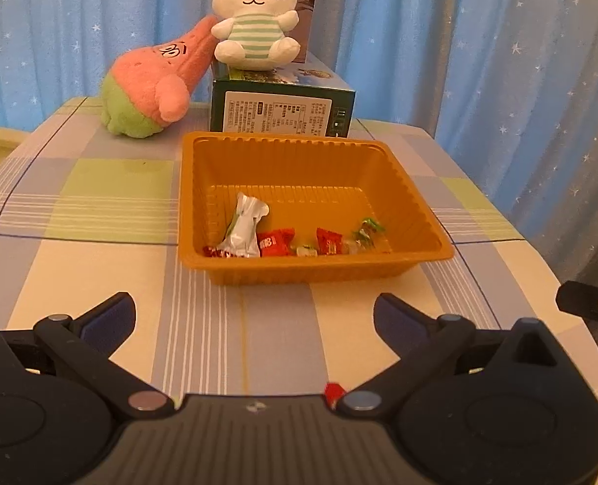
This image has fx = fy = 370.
How far away from the viewer does the silver packet located at (243, 226) sit? I need it in centimetres.
The depth is 38.2 centimetres.

Say how far point (210, 52) is from point (109, 181). I need it in centimetres.
approx 27.6 centimetres

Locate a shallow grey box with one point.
There isn't a shallow grey box in this view.

Check whether the camera can see a green box. Return a boolean.
True

